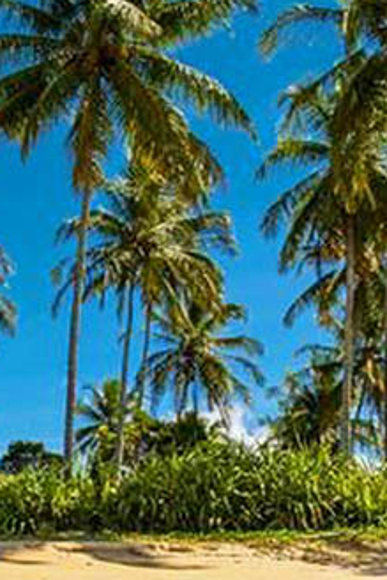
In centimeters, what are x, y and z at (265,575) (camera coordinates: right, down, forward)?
(93, 359, 1127)

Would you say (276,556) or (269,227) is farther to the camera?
(269,227)

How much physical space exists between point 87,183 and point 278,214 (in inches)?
339

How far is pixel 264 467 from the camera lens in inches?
644

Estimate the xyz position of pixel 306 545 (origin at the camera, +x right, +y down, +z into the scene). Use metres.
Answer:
(1.76, 3.95, 13.93)

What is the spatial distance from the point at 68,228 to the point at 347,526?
45.5 ft

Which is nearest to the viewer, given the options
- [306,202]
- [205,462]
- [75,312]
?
[205,462]

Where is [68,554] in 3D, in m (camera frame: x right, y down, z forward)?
(-1.85, 3.93, 13.11)

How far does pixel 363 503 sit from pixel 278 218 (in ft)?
41.4

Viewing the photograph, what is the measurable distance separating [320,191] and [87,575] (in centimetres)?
1674

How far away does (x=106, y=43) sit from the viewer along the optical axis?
66.3 feet

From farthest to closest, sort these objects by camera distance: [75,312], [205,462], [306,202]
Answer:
[306,202] → [75,312] → [205,462]

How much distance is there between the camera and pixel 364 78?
21.3m

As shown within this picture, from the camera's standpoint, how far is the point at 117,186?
27824 mm

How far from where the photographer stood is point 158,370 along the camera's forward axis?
35.6m

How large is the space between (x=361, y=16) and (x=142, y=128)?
5545 millimetres

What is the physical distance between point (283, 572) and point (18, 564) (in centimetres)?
358

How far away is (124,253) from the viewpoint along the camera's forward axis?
91.5 ft

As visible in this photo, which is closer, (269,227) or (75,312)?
(75,312)

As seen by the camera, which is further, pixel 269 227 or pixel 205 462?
pixel 269 227

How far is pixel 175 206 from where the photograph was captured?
1109 inches

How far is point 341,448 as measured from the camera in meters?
23.4

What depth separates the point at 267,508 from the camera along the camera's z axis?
15797 millimetres
